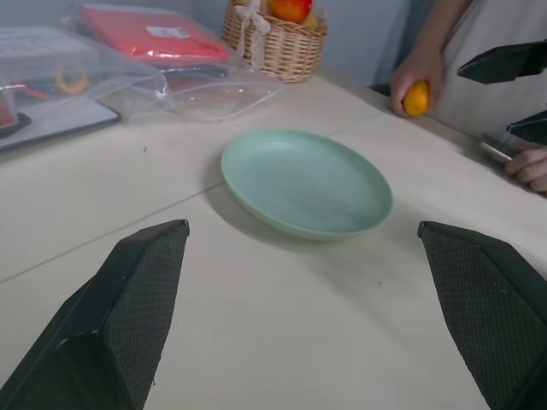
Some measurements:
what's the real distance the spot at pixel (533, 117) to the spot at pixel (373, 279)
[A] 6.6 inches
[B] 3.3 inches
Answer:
A
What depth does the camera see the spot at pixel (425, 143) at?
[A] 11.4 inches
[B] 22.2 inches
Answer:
B
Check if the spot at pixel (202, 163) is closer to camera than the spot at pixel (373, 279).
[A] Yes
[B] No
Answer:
B
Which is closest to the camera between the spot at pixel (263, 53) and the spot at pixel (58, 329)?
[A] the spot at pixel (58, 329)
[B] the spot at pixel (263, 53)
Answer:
A
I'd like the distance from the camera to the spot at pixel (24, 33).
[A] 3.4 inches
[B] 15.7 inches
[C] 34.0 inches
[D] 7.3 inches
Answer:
B
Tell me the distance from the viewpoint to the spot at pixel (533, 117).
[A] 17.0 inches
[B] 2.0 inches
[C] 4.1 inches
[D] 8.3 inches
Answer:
D
